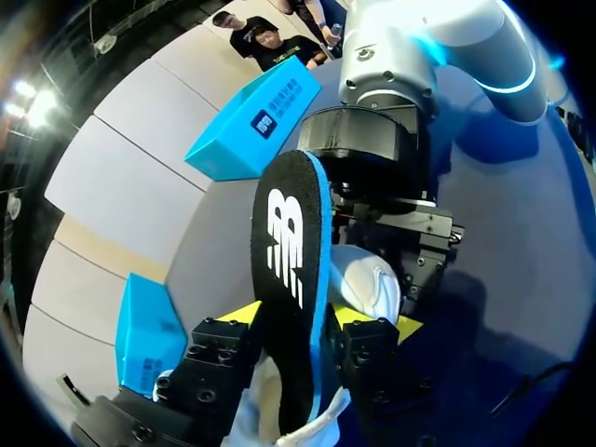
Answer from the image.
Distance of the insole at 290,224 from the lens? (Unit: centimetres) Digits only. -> 9.7
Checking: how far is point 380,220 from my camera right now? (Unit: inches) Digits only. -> 5.1
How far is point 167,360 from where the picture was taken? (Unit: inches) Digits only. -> 11.9
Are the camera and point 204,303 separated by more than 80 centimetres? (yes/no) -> no
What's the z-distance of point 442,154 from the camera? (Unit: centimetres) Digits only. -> 19.1
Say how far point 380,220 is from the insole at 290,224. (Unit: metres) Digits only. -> 0.071
